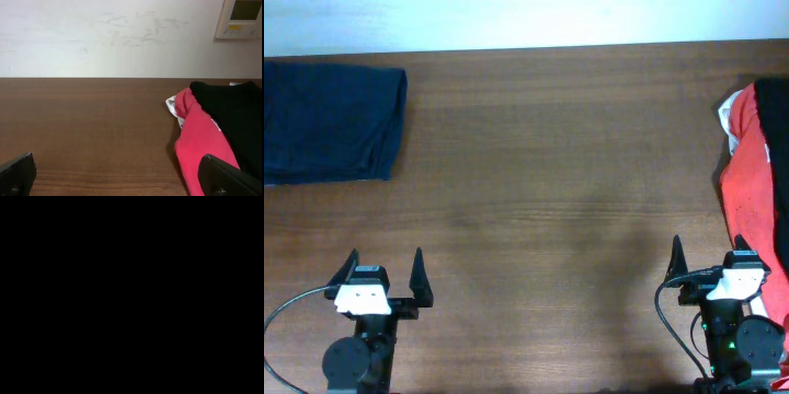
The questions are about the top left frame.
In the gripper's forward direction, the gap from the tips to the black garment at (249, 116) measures 27.6cm.
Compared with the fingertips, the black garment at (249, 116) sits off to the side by 30.1cm to the right.
